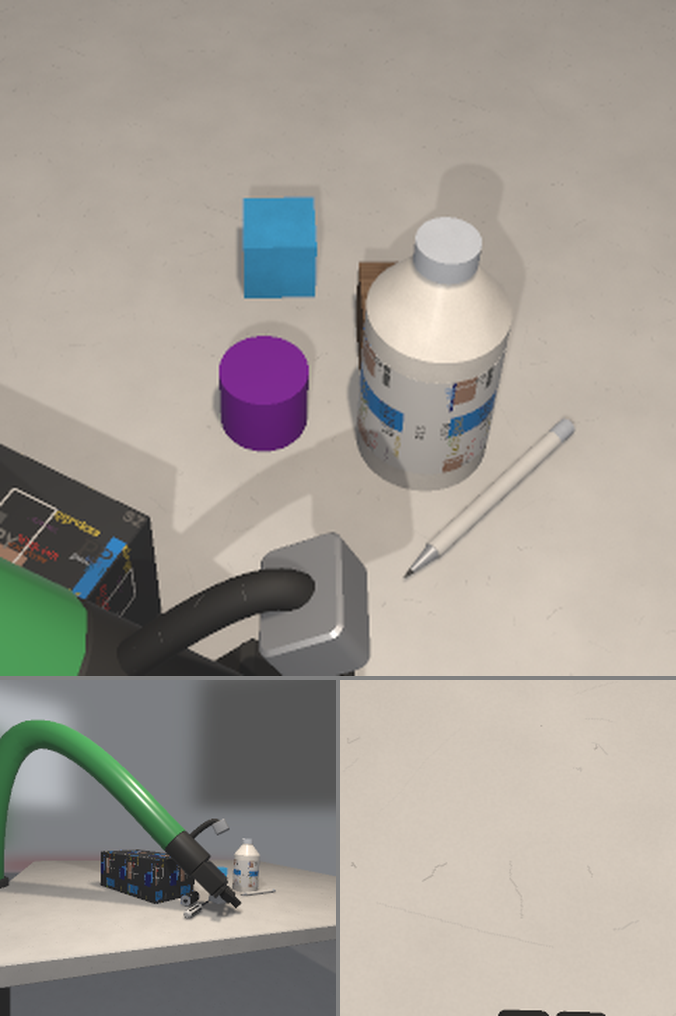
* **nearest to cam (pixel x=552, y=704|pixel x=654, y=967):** Pixel x=654, y=967.
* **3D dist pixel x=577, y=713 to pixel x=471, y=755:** 1 inch.
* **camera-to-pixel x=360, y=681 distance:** 8 inches.
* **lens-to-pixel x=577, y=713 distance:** 8 inches.
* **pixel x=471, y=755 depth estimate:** 8 inches.
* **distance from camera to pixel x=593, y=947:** 7 inches.
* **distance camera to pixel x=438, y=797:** 7 inches.
